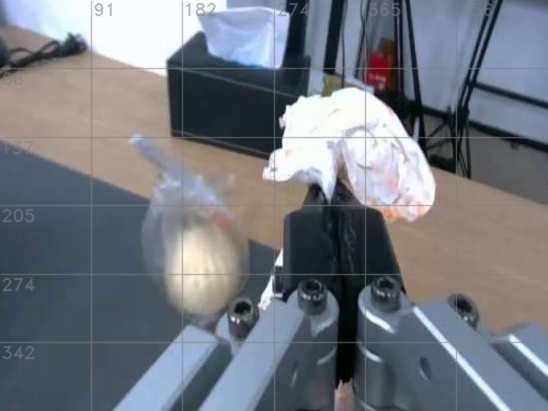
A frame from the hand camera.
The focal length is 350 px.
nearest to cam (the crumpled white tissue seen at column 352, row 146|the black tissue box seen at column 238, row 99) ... the crumpled white tissue
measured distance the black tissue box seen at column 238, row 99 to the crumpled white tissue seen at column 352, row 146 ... 0.393m
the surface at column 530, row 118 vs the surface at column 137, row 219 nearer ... the surface at column 137, row 219
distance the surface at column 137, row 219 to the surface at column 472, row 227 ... 0.458m
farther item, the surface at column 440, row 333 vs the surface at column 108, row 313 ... the surface at column 108, row 313
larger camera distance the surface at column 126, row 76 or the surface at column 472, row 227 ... the surface at column 126, row 76
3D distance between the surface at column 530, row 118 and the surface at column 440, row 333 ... 3.108m
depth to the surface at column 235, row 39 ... 0.516m
